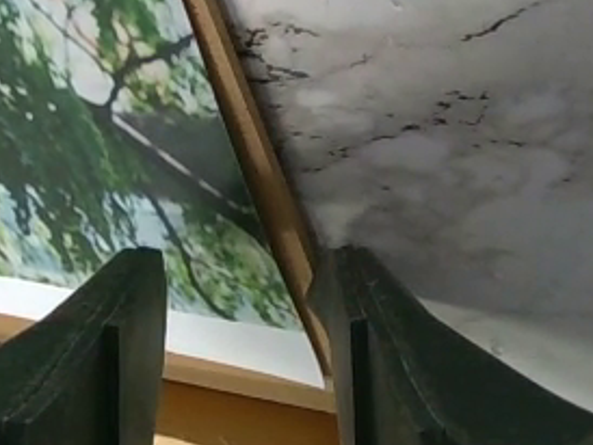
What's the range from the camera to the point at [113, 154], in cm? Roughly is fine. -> 17cm, roughly.
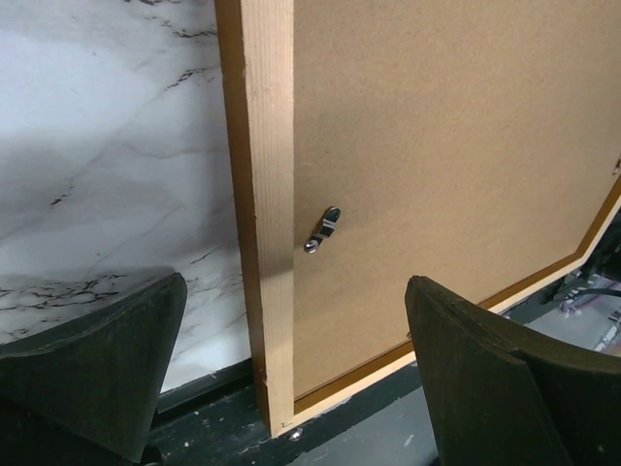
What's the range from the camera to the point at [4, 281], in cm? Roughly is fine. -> 12cm, roughly.
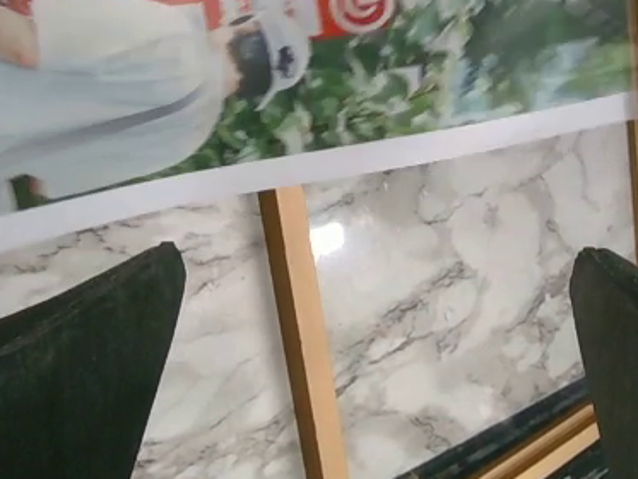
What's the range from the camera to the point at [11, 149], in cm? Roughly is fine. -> 28cm, roughly.
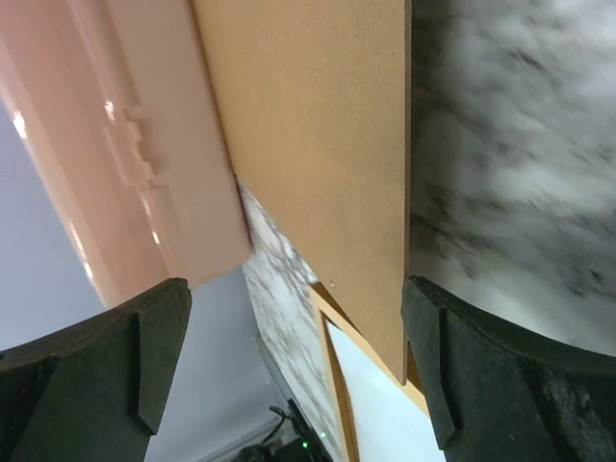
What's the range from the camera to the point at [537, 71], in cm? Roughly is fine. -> 11cm, roughly.
